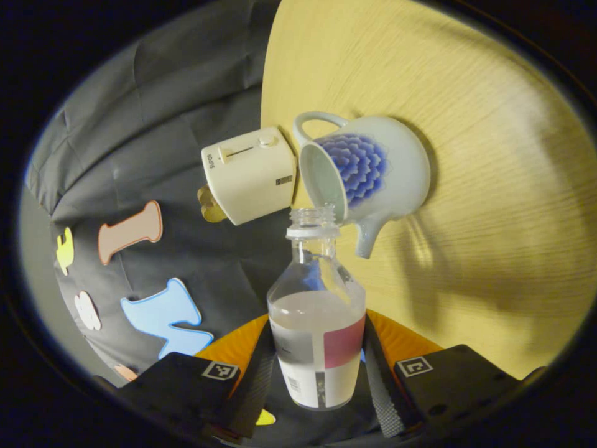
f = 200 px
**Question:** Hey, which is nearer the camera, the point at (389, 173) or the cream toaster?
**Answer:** It looks like the point at (389, 173) is nearer.

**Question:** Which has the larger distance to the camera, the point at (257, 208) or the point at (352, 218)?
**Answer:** The farther one is the point at (257, 208).

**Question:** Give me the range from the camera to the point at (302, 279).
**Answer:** Close to 105 millimetres.

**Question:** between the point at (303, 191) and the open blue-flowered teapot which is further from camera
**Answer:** The point at (303, 191) is the farther one.

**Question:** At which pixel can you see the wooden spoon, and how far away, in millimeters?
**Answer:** I can't answer that: there isn't a wooden spoon in the photo.

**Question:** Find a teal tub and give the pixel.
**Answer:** I can't answer that: there isn't a teal tub in the photo.

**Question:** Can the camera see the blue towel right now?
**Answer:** no

